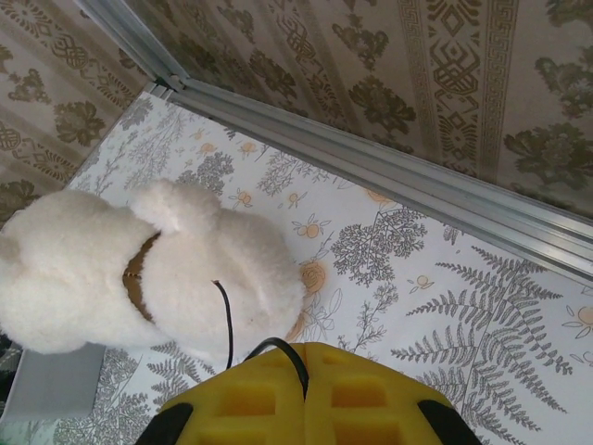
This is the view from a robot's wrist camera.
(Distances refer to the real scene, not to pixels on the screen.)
How far would I have to move to get from the point at (238, 69) to the point at (367, 318) in a straight line? 33.0 centimeters
How far would I have to move to get from the point at (120, 336) to the point at (491, 165) in a straight line? 31.8 centimeters
How far would I have to move to get from the point at (335, 390) to the point at (3, 277) in a straight line? 26.3 centimeters
Which has more distance from the camera: the point at (491, 165) or the point at (238, 69)? the point at (238, 69)
Range to the point at (141, 233)? 26.8 centimeters
Give the range difference of the point at (120, 336) relative to the point at (335, 390). 19.5 centimeters
Give the depth of the point at (367, 318) relative to the camera. 27.1 centimeters
does the camera sit more than 50 centimeters from the point at (3, 277) no
